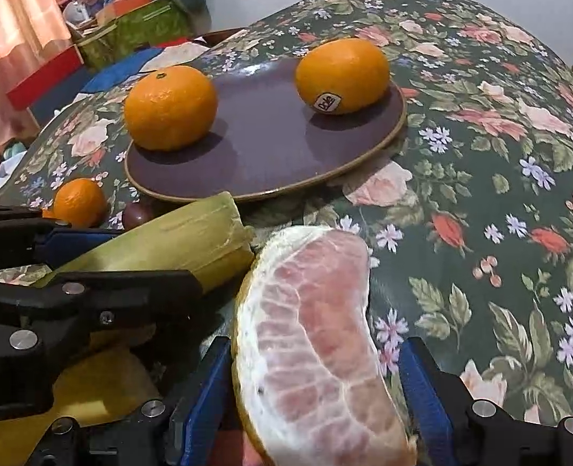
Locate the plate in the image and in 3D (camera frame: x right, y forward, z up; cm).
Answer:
[267, 151], at (-1.2, 20.1, 5.0)

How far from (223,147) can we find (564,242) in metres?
0.218

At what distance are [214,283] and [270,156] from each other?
0.099 metres

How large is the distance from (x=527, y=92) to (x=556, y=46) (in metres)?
1.197

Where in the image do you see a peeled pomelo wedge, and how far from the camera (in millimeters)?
[320, 359], 96 millimeters

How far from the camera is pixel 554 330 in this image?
108 millimetres

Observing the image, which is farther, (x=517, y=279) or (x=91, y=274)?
(x=517, y=279)

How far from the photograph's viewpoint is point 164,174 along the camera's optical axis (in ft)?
0.657

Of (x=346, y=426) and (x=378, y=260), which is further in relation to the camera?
(x=378, y=260)

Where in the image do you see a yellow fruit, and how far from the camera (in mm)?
(60, 401), 85 mm

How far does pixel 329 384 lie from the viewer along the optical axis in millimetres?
91

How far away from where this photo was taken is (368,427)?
82 millimetres

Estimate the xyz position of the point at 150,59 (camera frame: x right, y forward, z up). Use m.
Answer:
(-0.449, 0.899, 0.569)

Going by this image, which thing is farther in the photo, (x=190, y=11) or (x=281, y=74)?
(x=190, y=11)

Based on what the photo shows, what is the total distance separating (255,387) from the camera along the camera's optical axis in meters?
0.090

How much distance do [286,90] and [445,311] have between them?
0.209 metres

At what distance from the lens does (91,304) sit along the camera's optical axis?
81 millimetres

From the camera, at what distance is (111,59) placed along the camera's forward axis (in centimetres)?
130.9

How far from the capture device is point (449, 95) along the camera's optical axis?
0.241m

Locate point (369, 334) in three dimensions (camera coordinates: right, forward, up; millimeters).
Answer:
(29, 109, -35)
